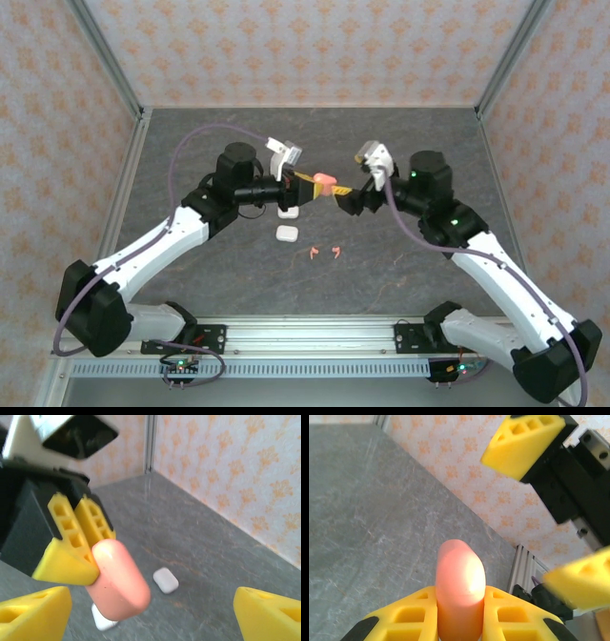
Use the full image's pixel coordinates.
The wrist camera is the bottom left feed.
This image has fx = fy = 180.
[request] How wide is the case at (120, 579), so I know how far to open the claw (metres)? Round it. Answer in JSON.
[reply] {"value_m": 0.04}
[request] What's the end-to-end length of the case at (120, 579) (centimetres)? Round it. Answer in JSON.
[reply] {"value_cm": 6}
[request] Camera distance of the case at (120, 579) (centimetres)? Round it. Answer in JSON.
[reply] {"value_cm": 13}
